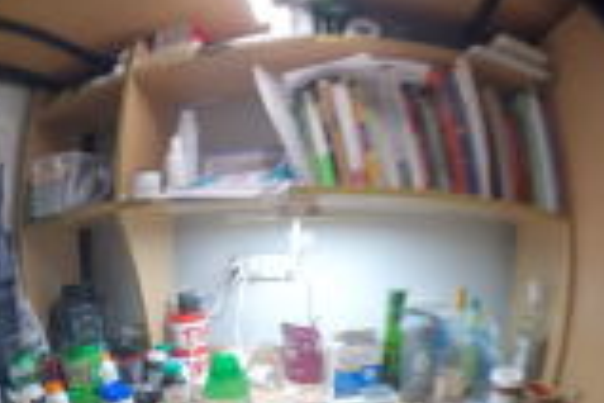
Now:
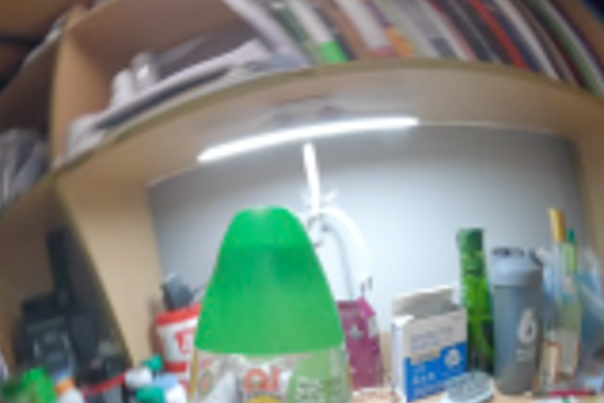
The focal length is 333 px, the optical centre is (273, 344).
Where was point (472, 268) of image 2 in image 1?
[393, 317]
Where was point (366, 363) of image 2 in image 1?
[311, 367]
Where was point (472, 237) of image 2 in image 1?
[398, 296]
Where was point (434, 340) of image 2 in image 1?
[357, 360]
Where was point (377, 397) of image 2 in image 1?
[314, 390]
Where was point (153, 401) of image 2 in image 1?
[174, 371]
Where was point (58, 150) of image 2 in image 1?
[124, 188]
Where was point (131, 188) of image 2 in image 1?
[165, 216]
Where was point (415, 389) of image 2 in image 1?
[340, 389]
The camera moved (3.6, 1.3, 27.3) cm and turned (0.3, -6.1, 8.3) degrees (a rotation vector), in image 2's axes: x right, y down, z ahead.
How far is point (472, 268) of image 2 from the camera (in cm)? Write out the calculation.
Same point in image 1: (393, 317)
Lens distortion: too large to triangulate
Depth by eye ≈ 45.5 cm
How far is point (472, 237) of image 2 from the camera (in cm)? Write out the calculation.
Same point in image 1: (398, 296)
Lens distortion: too large to triangulate
Depth by eye ≈ 44.2 cm
